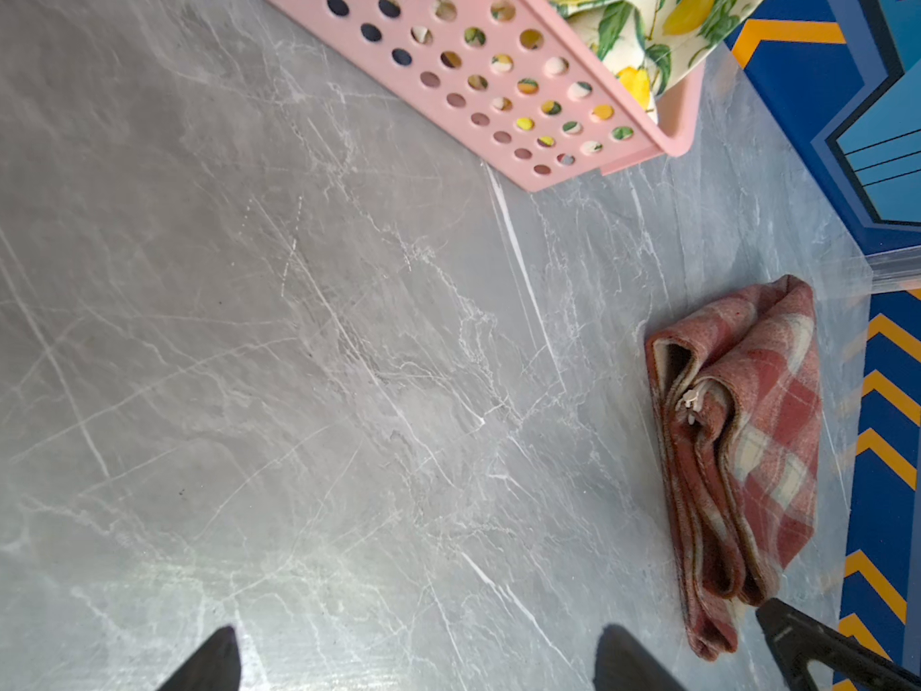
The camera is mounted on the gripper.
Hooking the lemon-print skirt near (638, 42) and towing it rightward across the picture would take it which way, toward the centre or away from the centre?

away from the centre

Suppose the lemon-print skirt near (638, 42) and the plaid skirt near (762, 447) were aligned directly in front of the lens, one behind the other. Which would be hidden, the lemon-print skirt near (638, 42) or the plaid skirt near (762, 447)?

the plaid skirt

